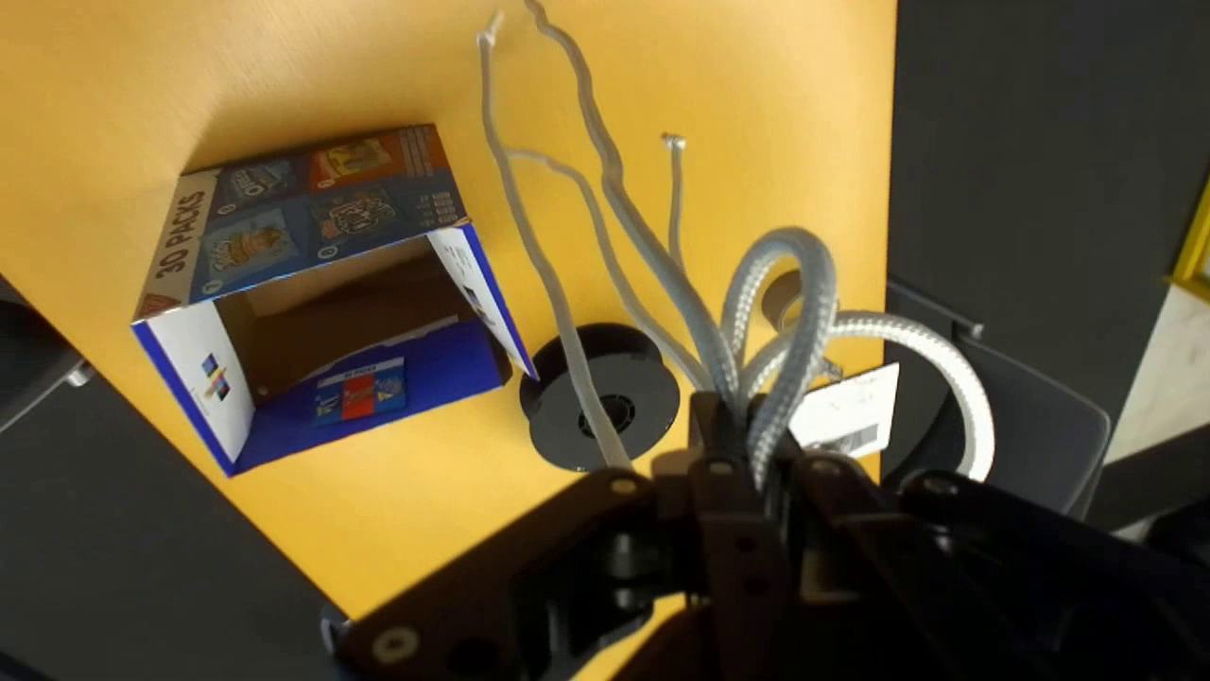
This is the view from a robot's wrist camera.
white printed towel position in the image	no white printed towel in view
